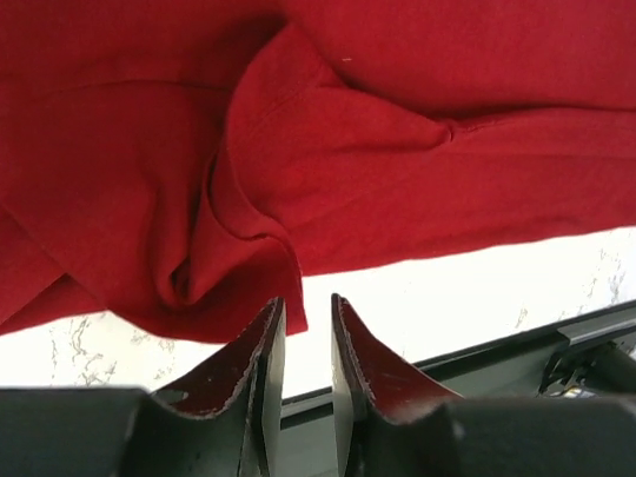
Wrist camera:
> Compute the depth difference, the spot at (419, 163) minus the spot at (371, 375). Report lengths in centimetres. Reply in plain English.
Depth difference is 15.2 cm.
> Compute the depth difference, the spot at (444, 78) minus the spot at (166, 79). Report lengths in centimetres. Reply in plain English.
Depth difference is 5.4 cm.
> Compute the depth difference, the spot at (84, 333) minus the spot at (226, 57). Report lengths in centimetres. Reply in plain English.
Depth difference is 3.4 cm.
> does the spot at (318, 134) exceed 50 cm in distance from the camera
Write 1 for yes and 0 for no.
0
